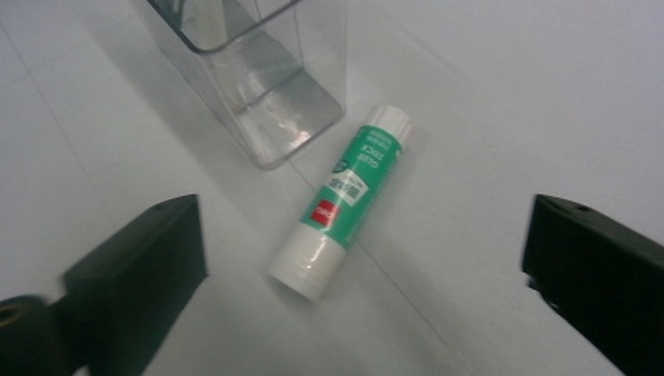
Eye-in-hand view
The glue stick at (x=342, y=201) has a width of 2.2 cm.
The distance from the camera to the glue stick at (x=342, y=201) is 14.7 cm.
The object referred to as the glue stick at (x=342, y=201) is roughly 9.6 cm long.
